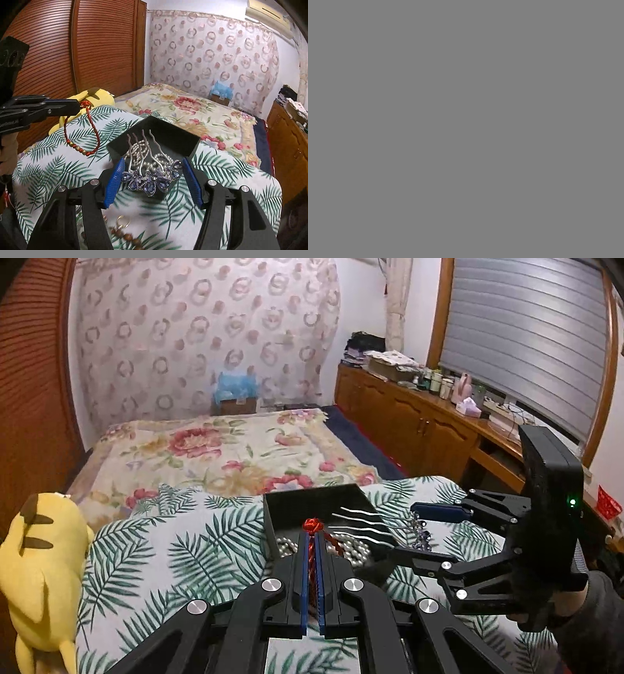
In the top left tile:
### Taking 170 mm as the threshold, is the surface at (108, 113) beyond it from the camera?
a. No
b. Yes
b

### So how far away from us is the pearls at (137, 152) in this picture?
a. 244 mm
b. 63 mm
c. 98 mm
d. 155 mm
a

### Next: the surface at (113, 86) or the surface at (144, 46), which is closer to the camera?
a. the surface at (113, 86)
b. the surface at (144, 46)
a

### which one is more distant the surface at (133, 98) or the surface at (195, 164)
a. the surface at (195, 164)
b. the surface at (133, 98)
b

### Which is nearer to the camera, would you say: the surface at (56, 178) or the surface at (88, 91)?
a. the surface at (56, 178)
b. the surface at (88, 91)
a

